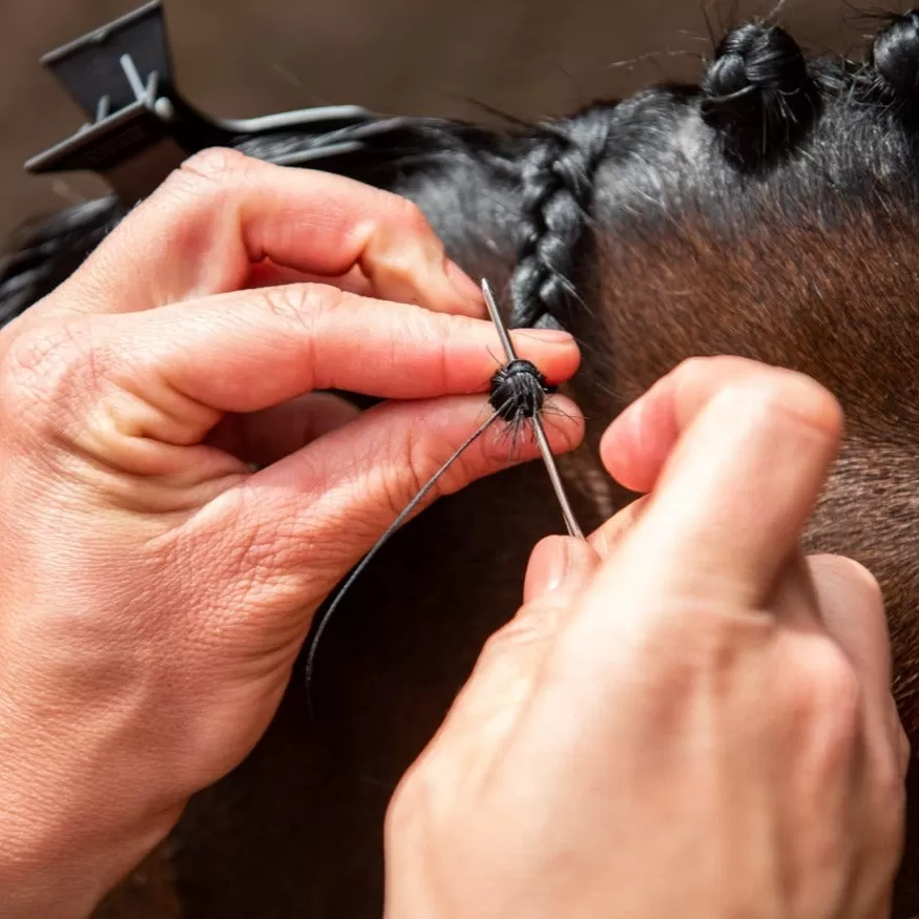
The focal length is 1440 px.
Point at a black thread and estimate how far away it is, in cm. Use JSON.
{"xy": [509, 410], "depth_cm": 26.3}
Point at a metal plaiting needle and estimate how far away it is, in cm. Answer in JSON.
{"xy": [535, 419], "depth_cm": 26.2}
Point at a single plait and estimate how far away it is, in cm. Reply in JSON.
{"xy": [556, 216], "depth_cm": 27.9}
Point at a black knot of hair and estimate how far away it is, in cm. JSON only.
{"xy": [758, 94], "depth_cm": 26.4}
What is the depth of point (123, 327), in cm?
27.0
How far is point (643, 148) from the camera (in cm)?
27.8
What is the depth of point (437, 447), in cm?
26.9
